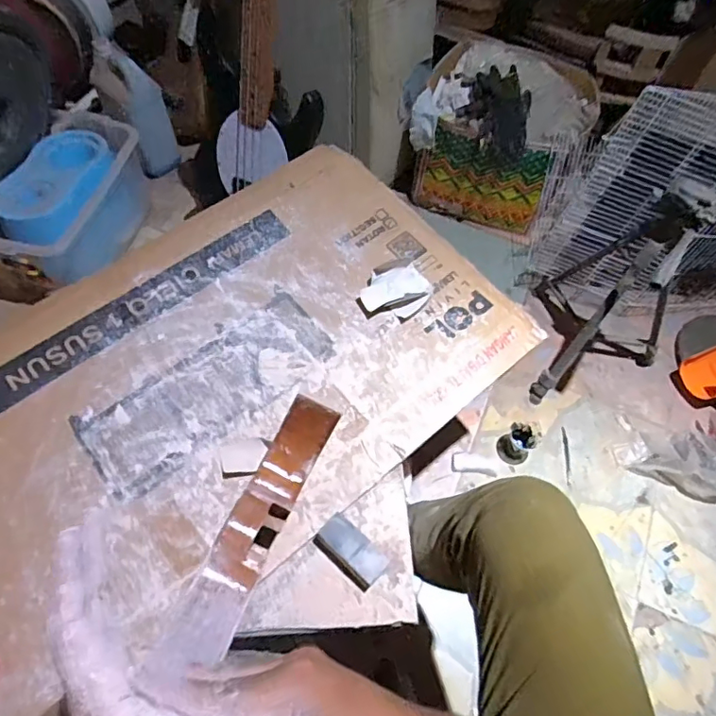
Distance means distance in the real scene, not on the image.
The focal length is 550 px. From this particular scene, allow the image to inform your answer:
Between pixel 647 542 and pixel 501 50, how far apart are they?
3.910 ft

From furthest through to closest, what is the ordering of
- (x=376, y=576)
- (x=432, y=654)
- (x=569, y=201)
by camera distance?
(x=569, y=201) > (x=432, y=654) > (x=376, y=576)

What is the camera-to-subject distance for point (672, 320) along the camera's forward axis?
54.22 inches

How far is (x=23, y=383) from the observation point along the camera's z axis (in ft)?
2.481

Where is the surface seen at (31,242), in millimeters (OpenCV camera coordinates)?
(-727, -258, 1221)

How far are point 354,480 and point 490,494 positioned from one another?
0.738 ft

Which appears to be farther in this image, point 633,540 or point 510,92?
point 510,92

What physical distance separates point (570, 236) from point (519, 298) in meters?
0.232

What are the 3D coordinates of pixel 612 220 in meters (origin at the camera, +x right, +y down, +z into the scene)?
(0.541, -0.292, 1.164)

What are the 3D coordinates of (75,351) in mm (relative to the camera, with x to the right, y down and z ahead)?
(-404, -9, 783)

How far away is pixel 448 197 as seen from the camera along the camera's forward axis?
1452 mm

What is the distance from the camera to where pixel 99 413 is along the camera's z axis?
29.63 inches

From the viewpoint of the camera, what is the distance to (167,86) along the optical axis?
5.038ft

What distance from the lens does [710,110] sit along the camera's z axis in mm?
980

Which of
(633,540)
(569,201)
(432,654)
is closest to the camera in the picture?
(432,654)

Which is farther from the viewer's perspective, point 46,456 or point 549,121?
point 549,121

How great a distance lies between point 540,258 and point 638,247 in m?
0.340

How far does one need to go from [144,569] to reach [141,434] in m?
0.176

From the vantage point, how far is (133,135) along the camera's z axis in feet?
4.338

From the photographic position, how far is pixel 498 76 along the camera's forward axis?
51.92 inches

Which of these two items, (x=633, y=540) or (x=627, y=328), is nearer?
(x=633, y=540)

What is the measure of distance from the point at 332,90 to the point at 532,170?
0.492 metres

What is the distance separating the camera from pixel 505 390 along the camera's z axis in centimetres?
129.3
